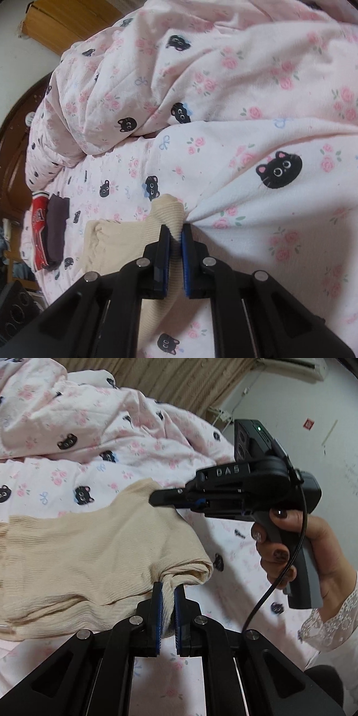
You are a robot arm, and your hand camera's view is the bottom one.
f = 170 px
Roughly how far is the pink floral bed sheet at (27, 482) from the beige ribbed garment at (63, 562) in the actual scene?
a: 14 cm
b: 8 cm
a
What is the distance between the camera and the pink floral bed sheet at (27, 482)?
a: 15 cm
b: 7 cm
a
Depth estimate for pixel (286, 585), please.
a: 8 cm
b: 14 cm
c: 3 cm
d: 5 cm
b
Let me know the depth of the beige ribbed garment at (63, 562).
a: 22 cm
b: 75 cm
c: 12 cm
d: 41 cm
c
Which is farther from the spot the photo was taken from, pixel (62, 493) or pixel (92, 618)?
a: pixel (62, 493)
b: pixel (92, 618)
a
